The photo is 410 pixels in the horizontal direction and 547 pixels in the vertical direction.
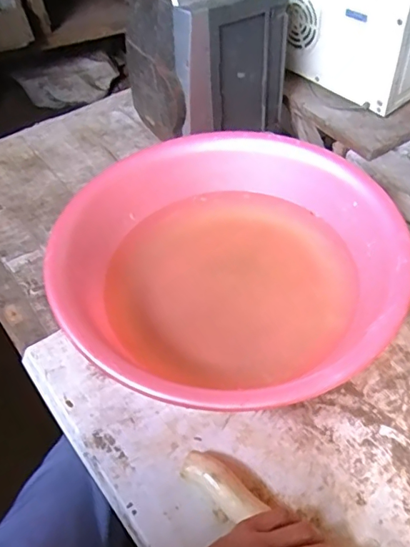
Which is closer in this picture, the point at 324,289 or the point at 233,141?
the point at 324,289

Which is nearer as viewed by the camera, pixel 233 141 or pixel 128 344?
pixel 128 344

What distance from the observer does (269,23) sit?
0.80 metres

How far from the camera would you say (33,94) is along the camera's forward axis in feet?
6.94

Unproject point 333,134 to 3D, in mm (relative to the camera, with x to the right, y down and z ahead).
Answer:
(228, -247, 886)

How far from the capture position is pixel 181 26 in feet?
2.40

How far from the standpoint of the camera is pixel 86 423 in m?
0.58

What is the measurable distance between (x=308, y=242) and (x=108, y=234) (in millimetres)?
276

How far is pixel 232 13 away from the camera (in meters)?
0.74

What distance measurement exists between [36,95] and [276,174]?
172.5 cm

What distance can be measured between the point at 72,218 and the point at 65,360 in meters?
0.18

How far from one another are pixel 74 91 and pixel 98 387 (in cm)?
181.4

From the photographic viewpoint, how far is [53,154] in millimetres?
915

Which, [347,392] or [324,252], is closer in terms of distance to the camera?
[347,392]

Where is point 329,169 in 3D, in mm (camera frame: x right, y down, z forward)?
(172, -144, 689)

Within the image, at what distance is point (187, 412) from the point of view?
0.57 m

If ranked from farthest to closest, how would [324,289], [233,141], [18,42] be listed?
[18,42] > [233,141] > [324,289]

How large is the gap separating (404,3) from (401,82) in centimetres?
13.6

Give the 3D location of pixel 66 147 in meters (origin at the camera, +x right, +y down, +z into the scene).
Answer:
(-0.252, -0.230, 0.935)

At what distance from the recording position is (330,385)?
1.540ft

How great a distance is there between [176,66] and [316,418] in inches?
21.78

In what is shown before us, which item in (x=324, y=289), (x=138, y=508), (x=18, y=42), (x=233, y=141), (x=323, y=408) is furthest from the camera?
(x=18, y=42)

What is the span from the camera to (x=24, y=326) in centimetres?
67.3
